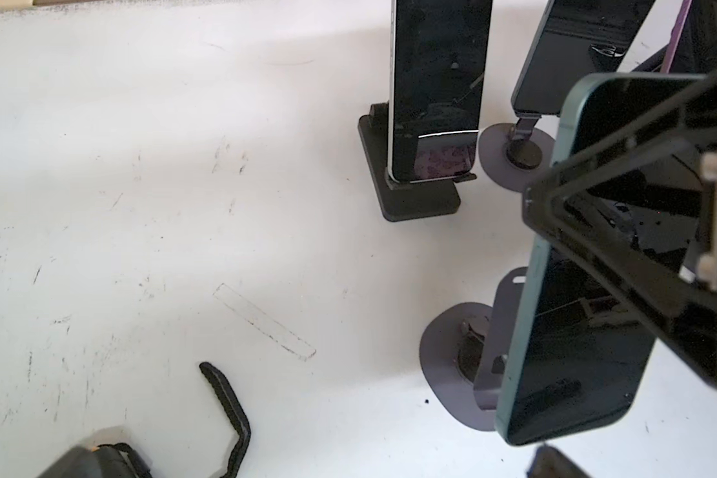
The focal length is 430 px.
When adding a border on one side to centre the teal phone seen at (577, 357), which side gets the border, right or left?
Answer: right
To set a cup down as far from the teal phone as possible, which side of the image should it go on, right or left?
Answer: left
